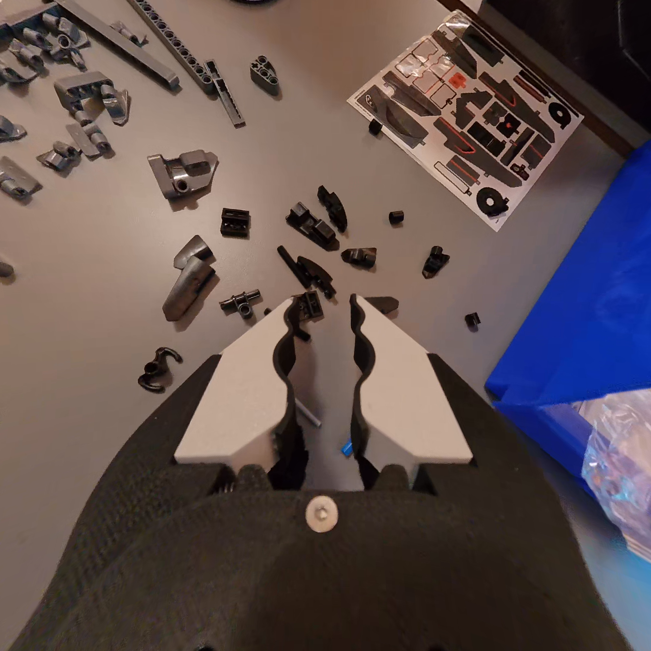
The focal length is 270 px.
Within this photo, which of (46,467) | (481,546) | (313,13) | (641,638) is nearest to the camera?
(481,546)

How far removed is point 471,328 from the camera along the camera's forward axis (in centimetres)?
18.7

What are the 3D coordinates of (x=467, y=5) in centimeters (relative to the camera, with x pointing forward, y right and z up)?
(24.7, 12.8, 28.9)

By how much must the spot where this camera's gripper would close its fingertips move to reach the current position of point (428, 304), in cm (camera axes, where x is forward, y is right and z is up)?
(3.3, 6.9, -0.1)

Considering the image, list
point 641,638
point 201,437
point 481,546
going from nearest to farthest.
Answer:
1. point 481,546
2. point 201,437
3. point 641,638

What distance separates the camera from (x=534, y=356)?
0.152m

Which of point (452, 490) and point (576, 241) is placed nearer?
point (452, 490)

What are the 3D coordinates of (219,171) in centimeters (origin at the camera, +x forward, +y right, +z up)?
(17.9, -7.0, 10.1)

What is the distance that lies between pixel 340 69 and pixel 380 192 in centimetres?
10.6

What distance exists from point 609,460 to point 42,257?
295mm

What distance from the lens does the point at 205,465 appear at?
6.1cm

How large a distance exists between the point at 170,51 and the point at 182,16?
3.3 cm

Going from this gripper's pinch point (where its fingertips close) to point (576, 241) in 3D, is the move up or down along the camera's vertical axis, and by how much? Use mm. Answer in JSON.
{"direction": "up", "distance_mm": 51}

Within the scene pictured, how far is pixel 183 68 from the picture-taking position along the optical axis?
0.188 m

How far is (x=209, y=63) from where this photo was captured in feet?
0.610

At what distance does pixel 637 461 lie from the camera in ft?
0.378

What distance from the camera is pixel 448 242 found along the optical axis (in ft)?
0.648

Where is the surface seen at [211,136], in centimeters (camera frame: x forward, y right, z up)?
(18.2, -7.6, 12.6)

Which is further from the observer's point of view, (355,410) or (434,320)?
(434,320)

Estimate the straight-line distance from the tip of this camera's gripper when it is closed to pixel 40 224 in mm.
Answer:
167

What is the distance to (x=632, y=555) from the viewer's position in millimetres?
175

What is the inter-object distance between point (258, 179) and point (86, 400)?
0.535 feet

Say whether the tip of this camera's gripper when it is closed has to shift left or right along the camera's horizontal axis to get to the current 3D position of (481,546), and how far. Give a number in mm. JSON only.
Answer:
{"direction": "right", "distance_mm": 26}

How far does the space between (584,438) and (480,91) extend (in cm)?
27.1

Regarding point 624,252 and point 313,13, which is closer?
point 624,252

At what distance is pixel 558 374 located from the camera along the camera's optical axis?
126 millimetres

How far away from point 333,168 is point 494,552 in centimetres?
21.1
